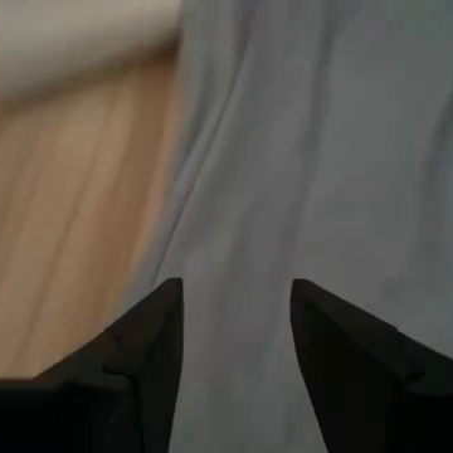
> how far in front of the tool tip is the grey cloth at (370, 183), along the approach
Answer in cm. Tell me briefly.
The gripper's remaining advance to be level with the grey cloth at (370, 183) is 13.5cm.
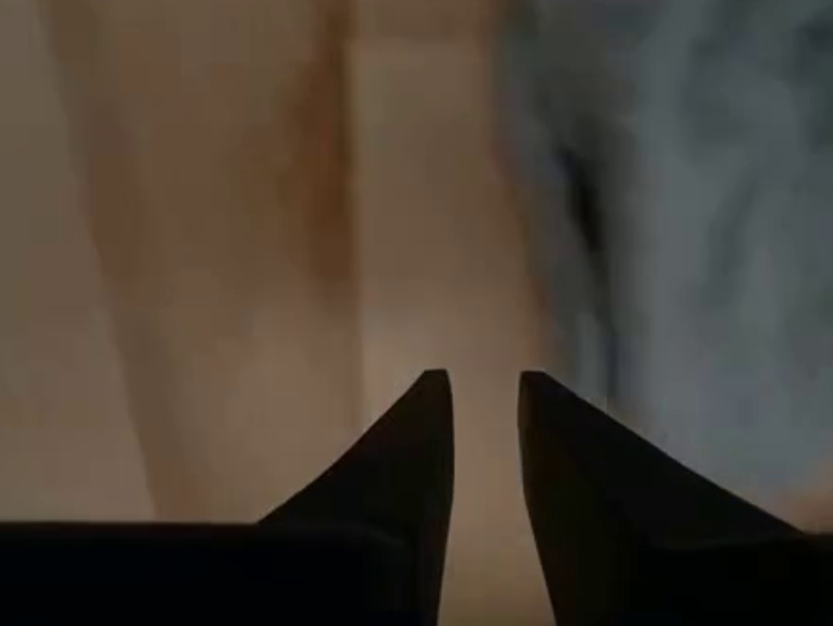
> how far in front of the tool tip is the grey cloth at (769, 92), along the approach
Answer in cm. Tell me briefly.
The gripper's remaining advance to be level with the grey cloth at (769, 92) is 2.6cm.
